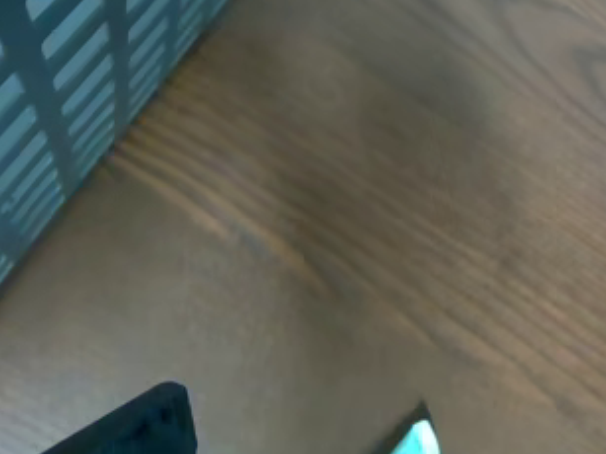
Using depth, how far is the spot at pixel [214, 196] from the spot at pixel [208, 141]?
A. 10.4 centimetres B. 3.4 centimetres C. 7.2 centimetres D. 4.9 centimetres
B. 3.4 centimetres
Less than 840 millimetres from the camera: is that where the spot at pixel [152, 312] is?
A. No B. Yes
B. Yes
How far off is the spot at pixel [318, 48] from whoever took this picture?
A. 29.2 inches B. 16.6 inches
B. 16.6 inches
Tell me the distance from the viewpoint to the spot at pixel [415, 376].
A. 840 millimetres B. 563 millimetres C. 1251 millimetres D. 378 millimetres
D. 378 millimetres
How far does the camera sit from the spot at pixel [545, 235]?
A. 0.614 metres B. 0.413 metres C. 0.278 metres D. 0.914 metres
B. 0.413 metres
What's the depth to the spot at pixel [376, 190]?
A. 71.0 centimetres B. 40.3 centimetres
B. 40.3 centimetres
